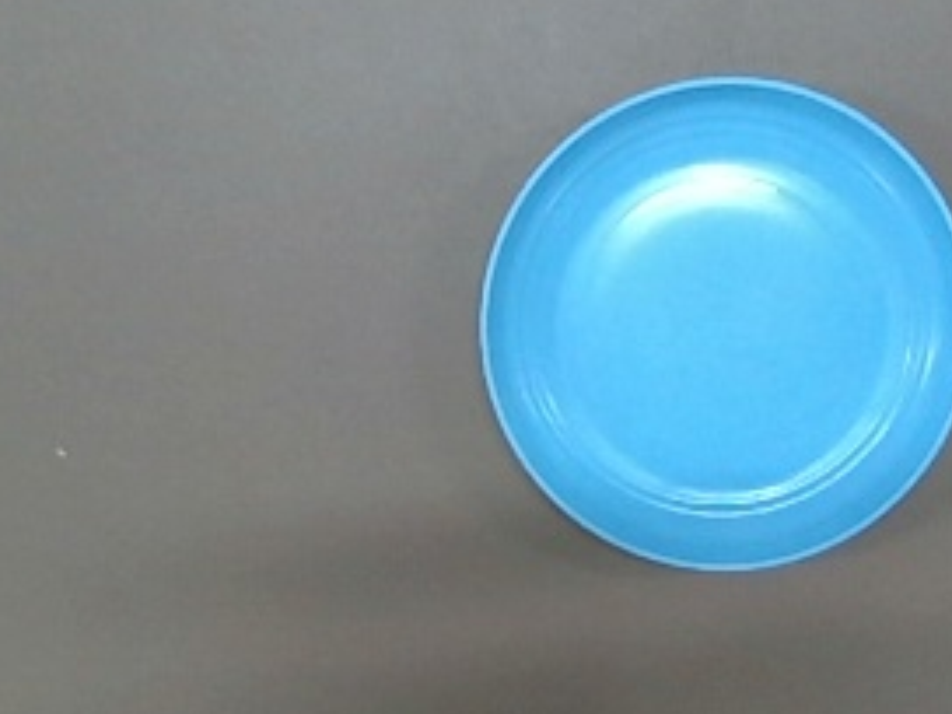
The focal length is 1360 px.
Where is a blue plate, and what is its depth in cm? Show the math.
Pixel: (726, 302)
Edges: (552, 499), (901, 150)
Span in the image = √((901 - 552)² + (499 - 150)²) = 494 px
Real span ≈ 19.7 cm
Distance from the camera = focal length · real span / span in the image = 1360 · 19.7 / 494 = 54.2 cm
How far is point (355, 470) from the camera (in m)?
0.57
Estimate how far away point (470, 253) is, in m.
0.56
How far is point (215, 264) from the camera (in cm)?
56.0
